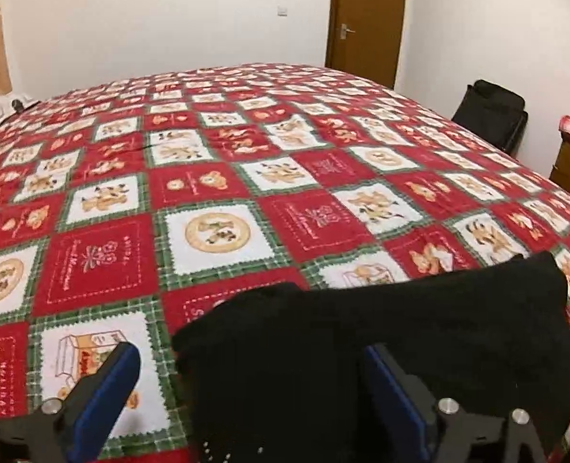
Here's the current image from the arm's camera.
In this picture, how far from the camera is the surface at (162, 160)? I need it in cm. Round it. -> 33 centimetres
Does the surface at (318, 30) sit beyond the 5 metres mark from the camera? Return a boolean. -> false
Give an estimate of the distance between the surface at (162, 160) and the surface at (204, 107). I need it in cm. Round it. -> 29 centimetres
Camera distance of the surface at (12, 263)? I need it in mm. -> 165 millimetres
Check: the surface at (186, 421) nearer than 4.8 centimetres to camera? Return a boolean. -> false
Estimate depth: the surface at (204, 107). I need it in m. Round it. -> 0.56 metres
